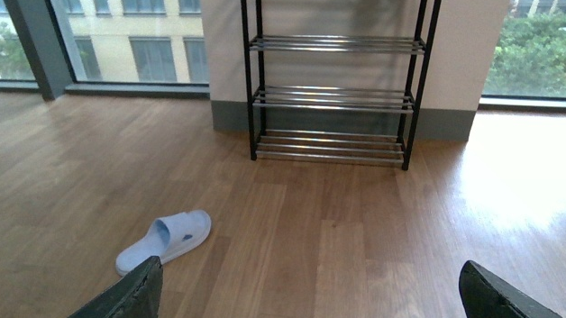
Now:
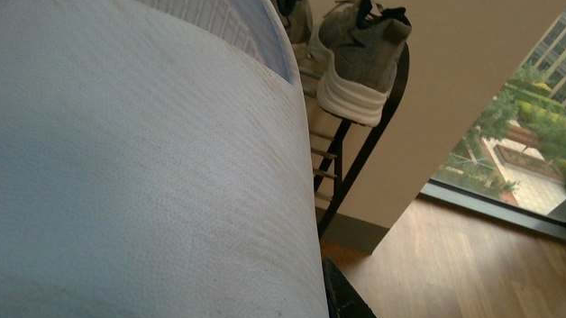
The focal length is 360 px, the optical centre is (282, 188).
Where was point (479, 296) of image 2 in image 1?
out of view
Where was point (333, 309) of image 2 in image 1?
on the gripper
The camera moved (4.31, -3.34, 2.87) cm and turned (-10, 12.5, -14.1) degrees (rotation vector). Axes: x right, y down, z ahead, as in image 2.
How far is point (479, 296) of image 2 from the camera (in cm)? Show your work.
Match in image 1: out of view, so can't triangulate
Estimated depth ≈ 100.1 cm
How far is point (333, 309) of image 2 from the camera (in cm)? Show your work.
Match in image 1: it moves with the camera, so can't triangulate
Estimated depth ≈ 7.1 cm
